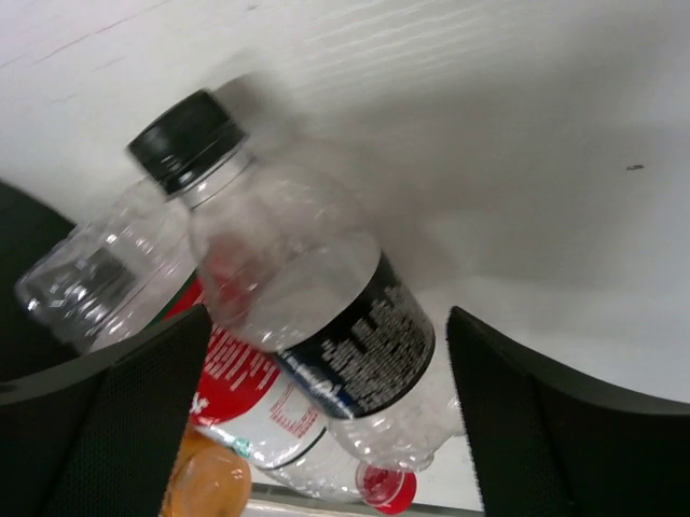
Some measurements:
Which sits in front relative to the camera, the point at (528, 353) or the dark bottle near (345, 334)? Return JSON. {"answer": "point at (528, 353)"}
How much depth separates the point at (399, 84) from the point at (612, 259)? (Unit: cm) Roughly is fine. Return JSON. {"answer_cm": 2}
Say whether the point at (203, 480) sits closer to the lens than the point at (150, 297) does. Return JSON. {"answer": false}
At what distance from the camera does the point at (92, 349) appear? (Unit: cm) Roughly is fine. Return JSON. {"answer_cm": 15}
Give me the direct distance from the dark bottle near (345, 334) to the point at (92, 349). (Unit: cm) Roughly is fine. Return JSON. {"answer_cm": 9}
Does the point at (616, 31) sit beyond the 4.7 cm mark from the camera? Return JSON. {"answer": true}
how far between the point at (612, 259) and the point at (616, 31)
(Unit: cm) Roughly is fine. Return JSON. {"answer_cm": 7}
